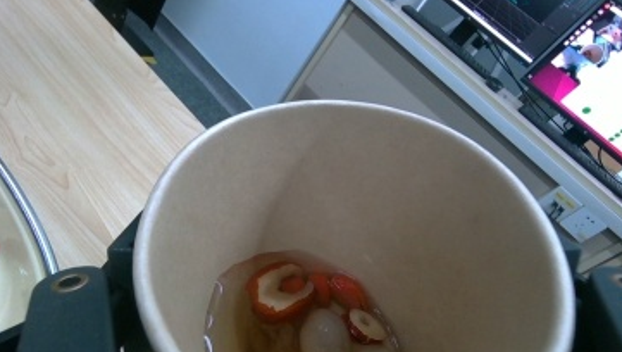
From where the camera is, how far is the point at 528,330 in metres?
0.067

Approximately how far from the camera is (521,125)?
118.7 cm

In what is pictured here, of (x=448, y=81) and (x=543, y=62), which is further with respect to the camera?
(x=543, y=62)

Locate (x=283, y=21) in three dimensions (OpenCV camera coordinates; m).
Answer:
(-0.110, -0.605, 1.467)

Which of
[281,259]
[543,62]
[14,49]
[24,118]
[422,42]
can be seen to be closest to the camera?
[281,259]

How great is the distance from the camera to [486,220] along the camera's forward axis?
85 millimetres

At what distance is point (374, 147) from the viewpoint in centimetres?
9.9

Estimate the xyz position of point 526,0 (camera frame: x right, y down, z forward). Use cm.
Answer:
(80.3, -65.4, 143.9)

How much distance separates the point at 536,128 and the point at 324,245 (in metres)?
1.359

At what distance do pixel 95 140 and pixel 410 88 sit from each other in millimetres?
1155

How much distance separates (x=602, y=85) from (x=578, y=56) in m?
0.130

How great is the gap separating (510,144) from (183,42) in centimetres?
141.2

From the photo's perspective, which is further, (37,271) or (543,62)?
(543,62)

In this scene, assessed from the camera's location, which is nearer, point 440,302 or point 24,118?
point 440,302

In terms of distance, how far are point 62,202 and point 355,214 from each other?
0.265 m

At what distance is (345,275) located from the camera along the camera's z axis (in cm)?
12.7

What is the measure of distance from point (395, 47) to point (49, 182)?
4.017 feet

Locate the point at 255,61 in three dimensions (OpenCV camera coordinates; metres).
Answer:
(-0.234, -0.483, 1.571)

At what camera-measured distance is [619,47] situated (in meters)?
1.308

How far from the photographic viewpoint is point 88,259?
262 millimetres

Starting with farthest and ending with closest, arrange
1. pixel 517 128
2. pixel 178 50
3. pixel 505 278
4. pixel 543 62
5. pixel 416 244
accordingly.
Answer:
pixel 178 50, pixel 543 62, pixel 517 128, pixel 416 244, pixel 505 278

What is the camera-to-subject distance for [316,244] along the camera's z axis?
125 millimetres

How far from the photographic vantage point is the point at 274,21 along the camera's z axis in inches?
58.45
